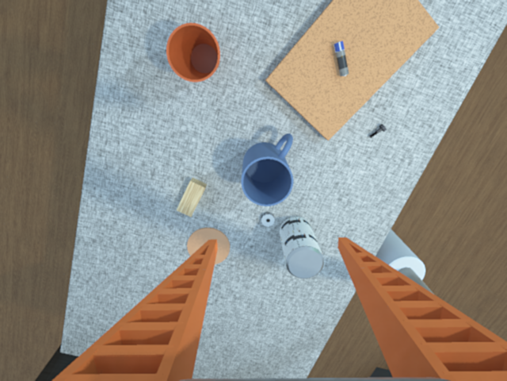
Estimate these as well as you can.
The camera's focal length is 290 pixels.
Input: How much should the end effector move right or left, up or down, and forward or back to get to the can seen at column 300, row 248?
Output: right by 63 mm; down by 169 mm; forward by 284 mm
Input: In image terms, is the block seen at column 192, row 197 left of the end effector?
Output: yes
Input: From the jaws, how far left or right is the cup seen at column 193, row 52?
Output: left by 117 mm
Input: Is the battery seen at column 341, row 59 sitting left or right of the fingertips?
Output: right
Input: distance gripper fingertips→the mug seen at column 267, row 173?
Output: 402 mm
